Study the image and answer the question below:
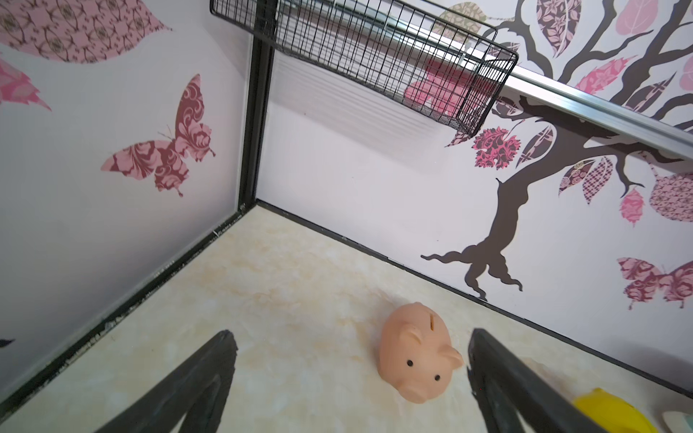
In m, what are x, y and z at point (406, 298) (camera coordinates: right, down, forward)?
(0.120, 0.177, 0.503)

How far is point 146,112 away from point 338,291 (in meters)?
0.390

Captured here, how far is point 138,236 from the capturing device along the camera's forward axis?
14.49 inches

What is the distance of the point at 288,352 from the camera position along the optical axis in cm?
34.8

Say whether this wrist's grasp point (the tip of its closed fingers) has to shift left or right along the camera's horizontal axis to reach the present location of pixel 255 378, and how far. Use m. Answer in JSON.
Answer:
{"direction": "left", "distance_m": 0.120}

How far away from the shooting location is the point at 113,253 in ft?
1.106

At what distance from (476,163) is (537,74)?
0.164 meters

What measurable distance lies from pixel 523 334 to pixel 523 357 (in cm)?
6.8

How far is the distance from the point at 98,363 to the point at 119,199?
0.183m

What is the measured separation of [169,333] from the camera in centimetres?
31.9

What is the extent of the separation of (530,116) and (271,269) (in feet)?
1.790

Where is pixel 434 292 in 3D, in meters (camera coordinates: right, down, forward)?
(0.192, 0.178, 0.543)

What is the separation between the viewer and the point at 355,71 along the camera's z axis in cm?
46.8

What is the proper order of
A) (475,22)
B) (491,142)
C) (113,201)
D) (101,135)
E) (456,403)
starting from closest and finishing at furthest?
(101,135)
(113,201)
(456,403)
(475,22)
(491,142)

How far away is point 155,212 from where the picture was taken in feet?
1.256

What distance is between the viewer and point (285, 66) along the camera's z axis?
0.487 m

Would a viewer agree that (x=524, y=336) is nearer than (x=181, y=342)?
No

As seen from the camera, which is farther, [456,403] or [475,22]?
[475,22]

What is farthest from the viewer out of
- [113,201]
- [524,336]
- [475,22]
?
[524,336]

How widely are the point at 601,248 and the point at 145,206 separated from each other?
858 mm

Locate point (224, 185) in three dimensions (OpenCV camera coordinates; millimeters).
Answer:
(-269, -46, 526)

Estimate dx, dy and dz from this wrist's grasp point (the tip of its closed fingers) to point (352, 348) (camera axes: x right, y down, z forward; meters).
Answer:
(0.006, 0.158, 0.289)

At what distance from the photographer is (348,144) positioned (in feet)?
1.733

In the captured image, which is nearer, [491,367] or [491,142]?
[491,367]

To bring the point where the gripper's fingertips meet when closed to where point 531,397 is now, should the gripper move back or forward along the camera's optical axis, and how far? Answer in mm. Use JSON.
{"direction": "back", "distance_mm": 31}

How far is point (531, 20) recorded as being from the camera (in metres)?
0.379

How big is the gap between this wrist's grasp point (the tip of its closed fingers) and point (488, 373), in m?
0.049
